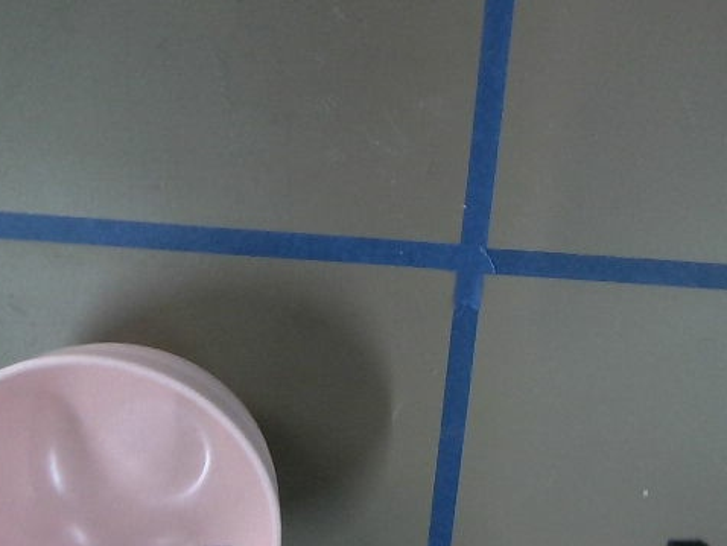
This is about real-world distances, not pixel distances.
1. Report the point-to-point distance between point 698,463 and point 96,324. Reply in plain English.
roughly 242mm
2. Tell me if point 356,438 is beyond 100mm from the camera. True or false?
true
3. camera to point 651,268 distance pls
Reply in plain English.
About 257mm.
4. How far away from the viewer does point 315,288 sit? Reply in plain English.
Looks like 263mm.
5. i need the depth for point 636,171
Reply in plain English.
It's 249mm away.
6. I want to know how far point 210,221 is from the camera. Reply in plain English.
258mm, roughly.
